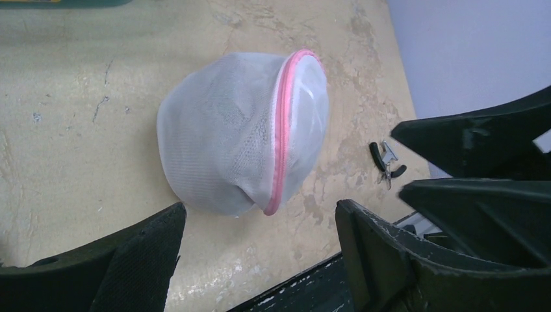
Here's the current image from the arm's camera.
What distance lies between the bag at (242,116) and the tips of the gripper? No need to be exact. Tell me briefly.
It measures 8 centimeters.
